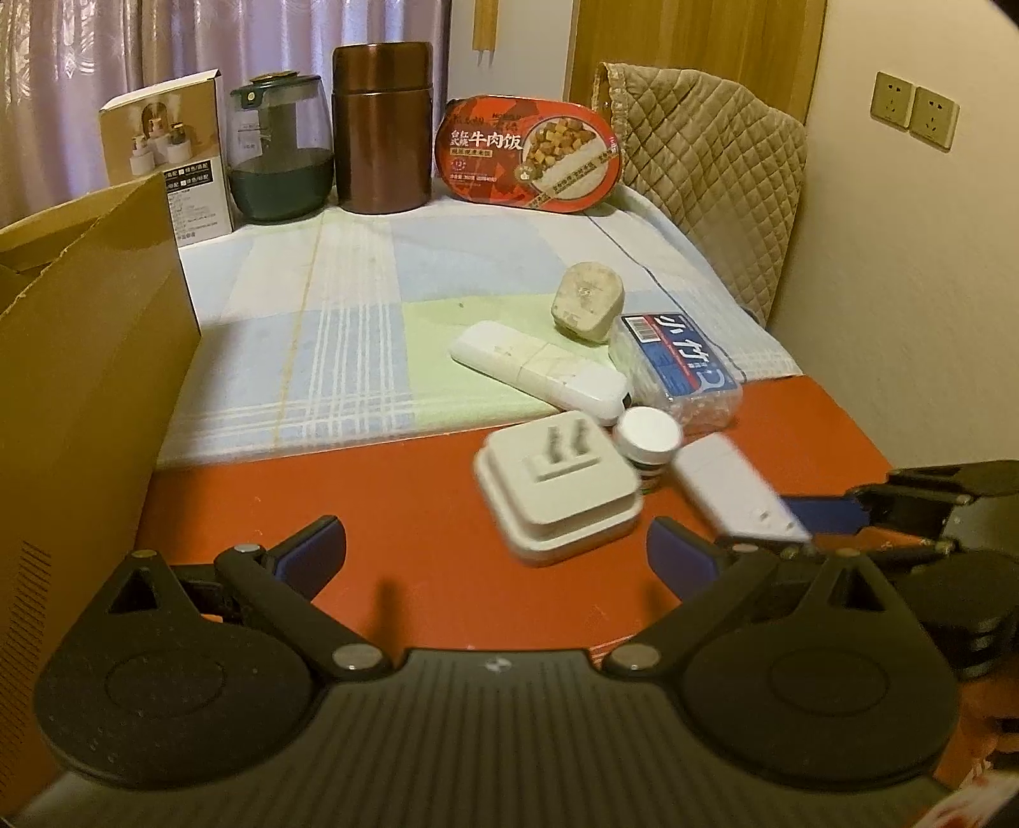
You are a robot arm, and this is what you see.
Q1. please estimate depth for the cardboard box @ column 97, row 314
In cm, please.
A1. 15 centimetres, roughly.

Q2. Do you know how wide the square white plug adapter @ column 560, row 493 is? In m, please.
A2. I'd say 0.06 metres.

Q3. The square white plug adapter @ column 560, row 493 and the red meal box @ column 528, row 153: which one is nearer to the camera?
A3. The square white plug adapter is nearer the lens.

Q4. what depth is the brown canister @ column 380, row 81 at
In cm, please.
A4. Depth: 39 centimetres.

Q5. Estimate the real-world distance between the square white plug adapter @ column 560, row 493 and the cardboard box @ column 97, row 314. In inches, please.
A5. Approximately 9 inches.

